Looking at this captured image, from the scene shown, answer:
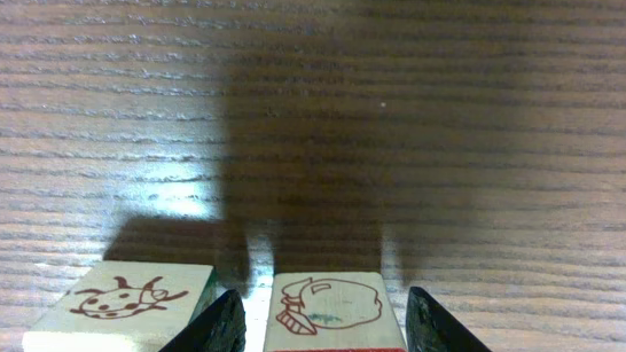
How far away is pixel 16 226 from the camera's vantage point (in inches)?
3.80

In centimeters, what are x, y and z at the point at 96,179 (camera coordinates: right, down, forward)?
(-5.4, 0.1, 9.4)

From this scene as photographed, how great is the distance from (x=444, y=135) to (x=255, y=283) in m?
0.064

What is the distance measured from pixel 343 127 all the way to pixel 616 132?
0.071 metres

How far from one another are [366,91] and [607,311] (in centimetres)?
9.8

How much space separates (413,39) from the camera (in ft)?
0.287

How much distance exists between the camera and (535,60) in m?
0.089

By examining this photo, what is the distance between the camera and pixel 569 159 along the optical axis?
0.096 metres

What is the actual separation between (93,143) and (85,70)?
17mm

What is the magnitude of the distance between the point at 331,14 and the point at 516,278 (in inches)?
3.43

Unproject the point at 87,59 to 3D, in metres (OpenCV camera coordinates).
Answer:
(-0.052, -0.027, 0.087)

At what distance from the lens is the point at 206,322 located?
0.074 meters

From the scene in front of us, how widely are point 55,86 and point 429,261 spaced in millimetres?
104

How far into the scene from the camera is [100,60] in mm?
87

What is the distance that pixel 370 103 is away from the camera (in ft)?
0.298

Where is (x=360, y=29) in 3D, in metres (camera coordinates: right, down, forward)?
(0.011, -0.034, 0.087)

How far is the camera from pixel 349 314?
0.083 meters

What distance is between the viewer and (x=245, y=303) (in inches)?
4.09
